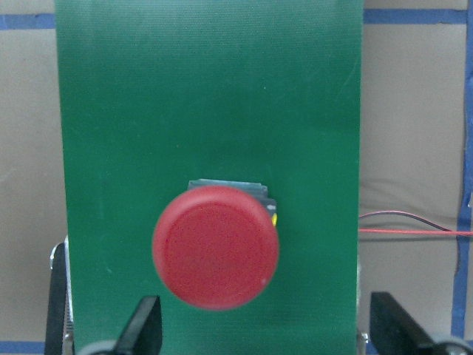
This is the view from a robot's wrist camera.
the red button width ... 5.1 centimeters
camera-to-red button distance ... 13.3 centimeters
